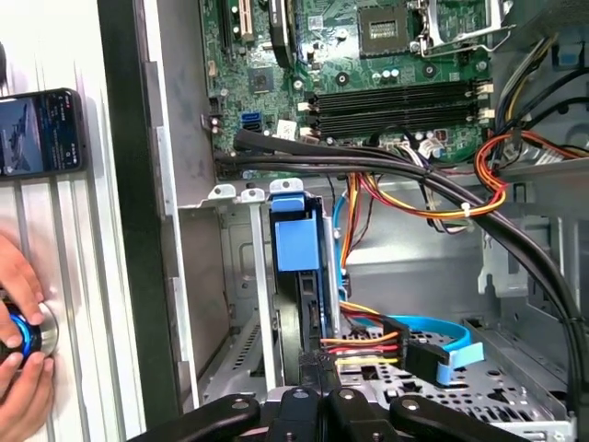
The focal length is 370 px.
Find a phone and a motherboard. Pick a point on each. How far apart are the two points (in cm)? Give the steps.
Phone: at (41, 128), depth ≈ 34.8 cm
Motherboard: at (311, 71), depth ≈ 31.9 cm
Offset across the image ≈ 26.3 cm
Depth offset = 34.8 - 31.9 = 2.9 cm
Total distance = sqrt(offset across the image^2 + depth offset^2) = sqrt(26.3^2 + 2.9^2) = 26.5 cm
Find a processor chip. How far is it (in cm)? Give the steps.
Location: (383, 34)
Edge pixels: (359, 33), (407, 29)
Apparent span = sqrt((407 - 359)^2 + (33 - 29)^2) = 48 px
True span ≈ 4.1 cm
Depth = focal length * true span / apparent span = 370 * 4.1 / 48 = 31.6 cm
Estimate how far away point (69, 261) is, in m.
0.369
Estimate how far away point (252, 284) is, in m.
0.351
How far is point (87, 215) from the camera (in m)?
0.364
